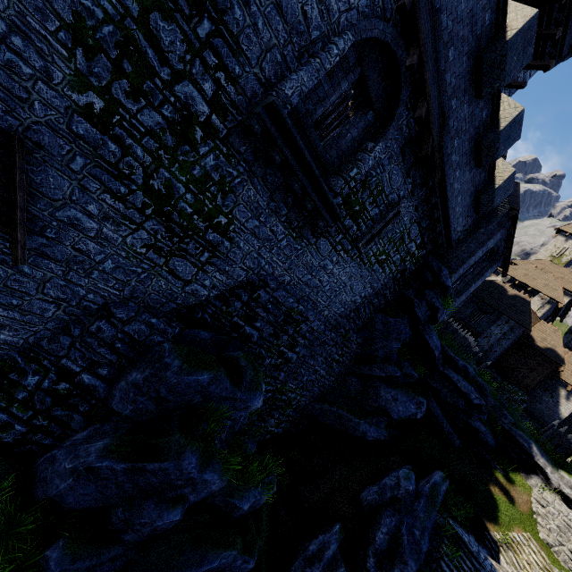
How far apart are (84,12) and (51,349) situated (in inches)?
280

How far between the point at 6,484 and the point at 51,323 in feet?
11.6

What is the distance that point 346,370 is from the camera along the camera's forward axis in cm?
1630

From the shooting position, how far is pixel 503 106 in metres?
10.7

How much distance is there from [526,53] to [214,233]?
10.9 metres

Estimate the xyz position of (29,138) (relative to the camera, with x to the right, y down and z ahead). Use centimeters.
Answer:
(-452, -260, 505)

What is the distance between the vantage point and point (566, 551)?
52.0 feet

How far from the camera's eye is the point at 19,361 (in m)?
7.05

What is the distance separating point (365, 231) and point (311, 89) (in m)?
5.40

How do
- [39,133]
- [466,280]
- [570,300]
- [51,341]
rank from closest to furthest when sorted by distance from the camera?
[39,133] → [51,341] → [466,280] → [570,300]

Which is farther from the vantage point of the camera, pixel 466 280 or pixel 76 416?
pixel 466 280

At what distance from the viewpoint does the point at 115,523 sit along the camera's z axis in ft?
22.2

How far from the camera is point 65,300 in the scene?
695 centimetres

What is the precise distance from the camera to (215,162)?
22.5 feet

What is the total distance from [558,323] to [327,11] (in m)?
93.0

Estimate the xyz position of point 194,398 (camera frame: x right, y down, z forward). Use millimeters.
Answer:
(-2482, 3039, 7750)

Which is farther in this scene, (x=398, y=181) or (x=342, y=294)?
(x=342, y=294)

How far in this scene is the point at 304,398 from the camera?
15102 mm

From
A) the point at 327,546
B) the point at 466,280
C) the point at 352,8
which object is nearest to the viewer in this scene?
the point at 352,8

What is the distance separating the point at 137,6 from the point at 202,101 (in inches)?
64.5

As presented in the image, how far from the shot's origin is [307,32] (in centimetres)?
628

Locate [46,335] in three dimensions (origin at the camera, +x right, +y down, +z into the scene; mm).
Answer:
(-6028, 1251, 7211)

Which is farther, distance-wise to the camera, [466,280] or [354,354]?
[466,280]
